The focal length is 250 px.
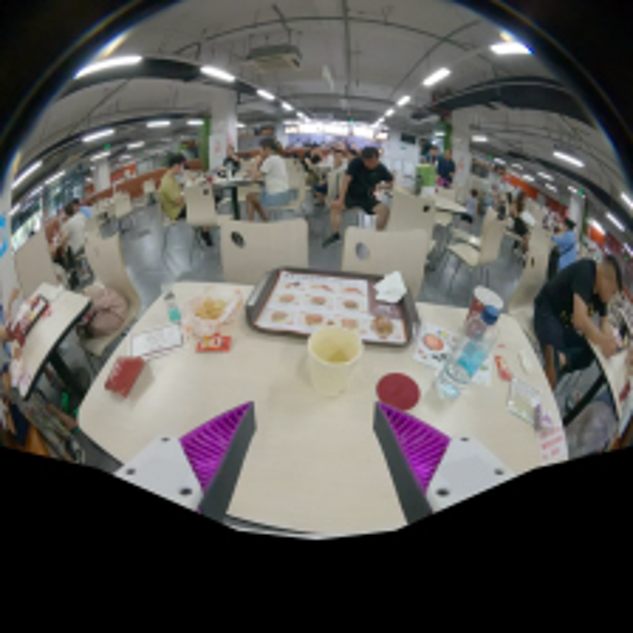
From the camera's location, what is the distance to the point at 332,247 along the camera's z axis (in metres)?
2.898

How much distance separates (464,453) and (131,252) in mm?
4317

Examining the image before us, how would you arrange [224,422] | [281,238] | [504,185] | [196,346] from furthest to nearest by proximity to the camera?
1. [504,185]
2. [281,238]
3. [196,346]
4. [224,422]

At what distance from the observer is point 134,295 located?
105.5 centimetres

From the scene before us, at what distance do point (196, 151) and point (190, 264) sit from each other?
17.853 ft

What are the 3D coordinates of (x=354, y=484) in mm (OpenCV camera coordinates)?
(57, 262, 313)

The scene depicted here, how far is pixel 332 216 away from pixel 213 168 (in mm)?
5374

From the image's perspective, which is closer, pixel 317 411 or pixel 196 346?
pixel 317 411

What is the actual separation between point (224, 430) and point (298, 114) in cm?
815.3

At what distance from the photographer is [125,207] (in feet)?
10.176

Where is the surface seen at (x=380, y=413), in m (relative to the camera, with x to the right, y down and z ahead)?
(0.035, 0.056, 0.130)

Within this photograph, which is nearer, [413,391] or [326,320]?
[413,391]

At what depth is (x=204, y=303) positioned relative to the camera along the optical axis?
0.572 m

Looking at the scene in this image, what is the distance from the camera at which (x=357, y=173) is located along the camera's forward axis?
2.291 metres

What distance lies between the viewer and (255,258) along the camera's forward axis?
3.029 feet

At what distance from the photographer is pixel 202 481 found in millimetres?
67

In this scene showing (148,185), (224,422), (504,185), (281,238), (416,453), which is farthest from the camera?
(504,185)

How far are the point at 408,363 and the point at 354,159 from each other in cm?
244.4

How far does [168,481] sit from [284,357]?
1.516 feet

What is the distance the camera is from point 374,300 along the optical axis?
66.8 cm

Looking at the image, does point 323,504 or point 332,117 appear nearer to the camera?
point 323,504

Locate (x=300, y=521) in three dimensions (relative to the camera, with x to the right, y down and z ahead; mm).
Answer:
(-25, 300, 262)

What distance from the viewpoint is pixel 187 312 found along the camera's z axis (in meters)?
0.552
